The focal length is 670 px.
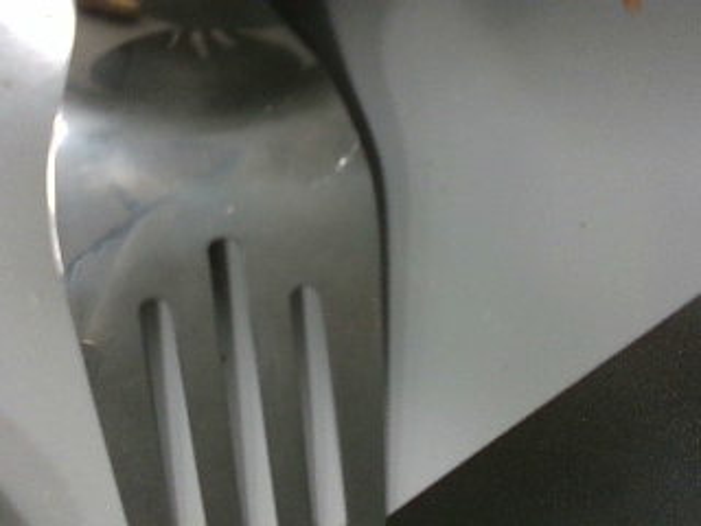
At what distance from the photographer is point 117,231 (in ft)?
0.284

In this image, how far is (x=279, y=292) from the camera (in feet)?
0.305

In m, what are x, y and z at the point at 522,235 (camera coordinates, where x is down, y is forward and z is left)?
(-0.004, 0.098, -0.023)

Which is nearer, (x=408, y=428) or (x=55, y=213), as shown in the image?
(x=55, y=213)

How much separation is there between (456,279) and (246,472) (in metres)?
0.045

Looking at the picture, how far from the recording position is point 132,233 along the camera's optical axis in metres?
0.087

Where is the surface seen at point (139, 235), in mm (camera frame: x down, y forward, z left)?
(-3, 87, 29)

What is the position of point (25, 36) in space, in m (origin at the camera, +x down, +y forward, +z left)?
(-0.027, 0.081, 0.040)

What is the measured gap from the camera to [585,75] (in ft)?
0.294

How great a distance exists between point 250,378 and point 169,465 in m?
0.020

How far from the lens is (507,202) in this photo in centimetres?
9.5

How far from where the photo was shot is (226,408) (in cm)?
10.1

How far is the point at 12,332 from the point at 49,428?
0.017 m

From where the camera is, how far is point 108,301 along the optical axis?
91 mm

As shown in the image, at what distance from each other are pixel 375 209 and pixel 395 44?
21 mm

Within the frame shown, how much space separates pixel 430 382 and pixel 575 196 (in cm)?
3.6

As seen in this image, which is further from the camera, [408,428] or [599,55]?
[408,428]

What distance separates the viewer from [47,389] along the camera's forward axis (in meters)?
0.100

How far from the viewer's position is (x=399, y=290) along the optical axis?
9.9 cm
